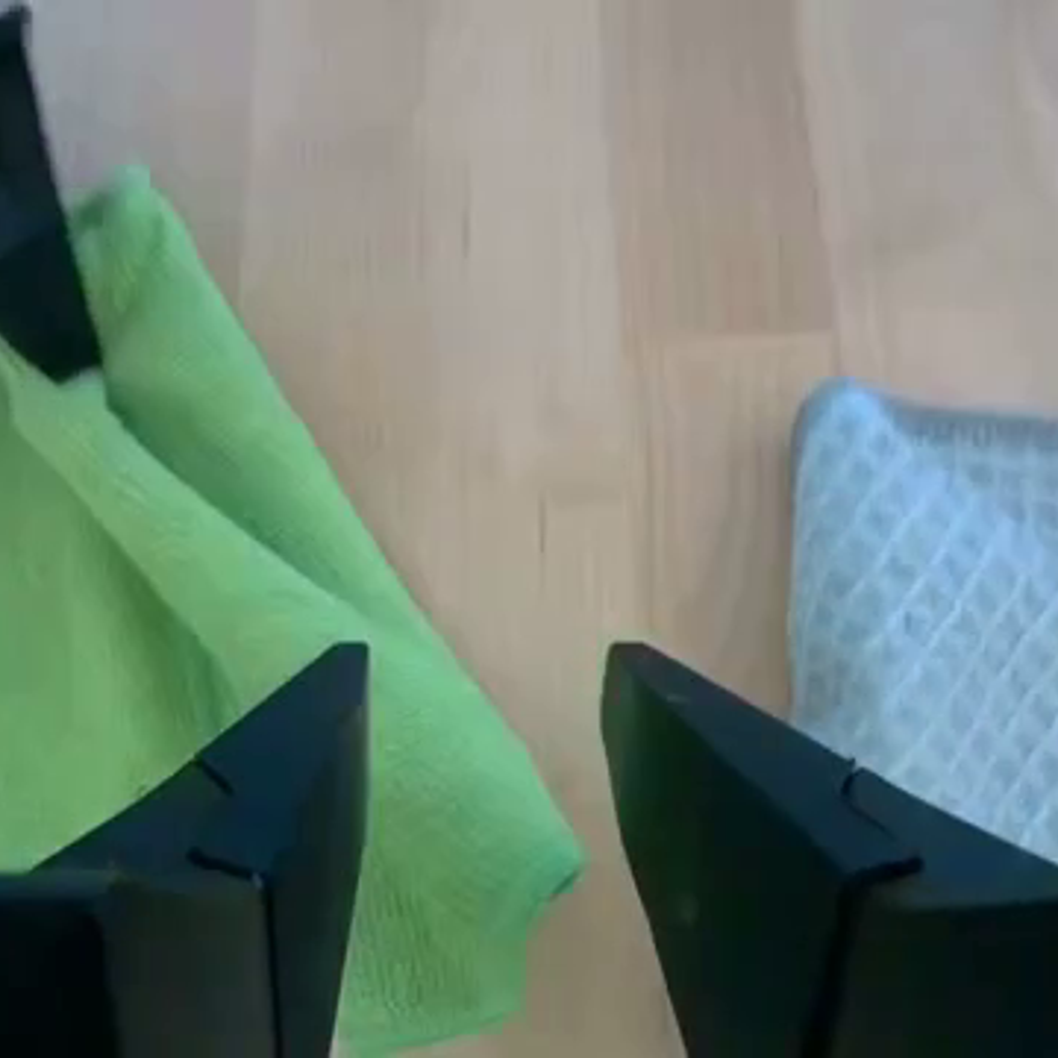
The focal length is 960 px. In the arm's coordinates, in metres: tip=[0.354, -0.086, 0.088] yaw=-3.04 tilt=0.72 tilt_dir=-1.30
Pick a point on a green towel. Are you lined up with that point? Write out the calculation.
Green towel: pixel (74, 556)
Where the gripper would land if lowered straight down: (504, 769)
Gap right in the image ≈ -0.100 m
Gap up in the image ≈ 0.055 m
Image right, in the arm's axes = (cos(yaw), sin(yaw)) = (cos(-3.04), sin(-3.04)) = (-0.995, -0.101)
Image up, in the arm's axes = (-sin(yaw), cos(yaw)) = (0.101, -0.995)
Move = gap right * image right + gap up * image up = -0.100 * (-0.995, -0.101) + 0.055 * (0.101, -0.995) = (0.105, -0.045) m
Goal = tip + move = (0.354, -0.086) + (0.105, -0.045) = (0.459, -0.131) m
Distance to move = sqrt(0.105^2 + (-0.045)^2) = 0.114 m
Lined up (within 0.02 m)? 0.114 >= 0.02, so no
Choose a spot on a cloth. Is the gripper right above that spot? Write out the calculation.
Cloth: pixel (1003, 677)
Where the gripper would land if lowered straight down: (504, 769)
Gap right in the image ≈ 0.089 m
Gap up in the image ≈ 0.015 m
Image right, in the arm's axes = (cos(yaw), sin(yaw)) = (cos(-3.04), sin(-3.04)) = (-0.995, -0.101)
Image up, in the arm's axes = (-sin(yaw), cos(yaw)) = (0.101, -0.995)
Move = gap right * image right + gap up * image up = 0.089 * (-0.995, -0.101) + 0.015 * (0.101, -0.995) = (-0.087, -0.024) m
Goal = tip + move = (0.354, -0.086) + (-0.087, -0.024) = (0.267, -0.110) m
Distance to move = sqrt((-0.087)^2 + (-0.024)^2) = 0.090 m
Lined up (within 0.02 m)? 0.090 >= 0.02, so no
